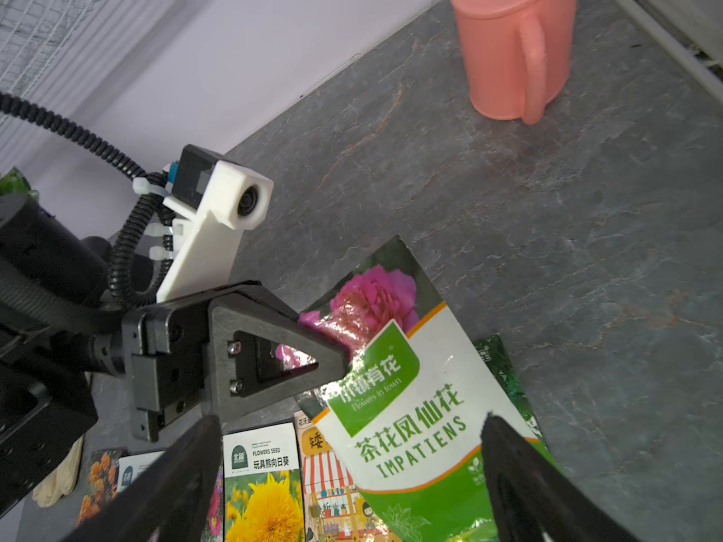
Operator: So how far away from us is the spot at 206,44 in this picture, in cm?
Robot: It's about 42.6 centimeters away.
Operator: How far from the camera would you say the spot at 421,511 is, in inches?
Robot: Around 6.4 inches.
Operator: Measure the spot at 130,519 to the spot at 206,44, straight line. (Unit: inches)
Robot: Roughly 21.3 inches in a straight line.
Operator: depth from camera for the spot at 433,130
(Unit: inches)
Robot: Maybe 14.4 inches.
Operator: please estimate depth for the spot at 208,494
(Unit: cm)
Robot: Depth: 9.1 centimeters.
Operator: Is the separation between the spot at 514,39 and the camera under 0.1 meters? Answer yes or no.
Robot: no
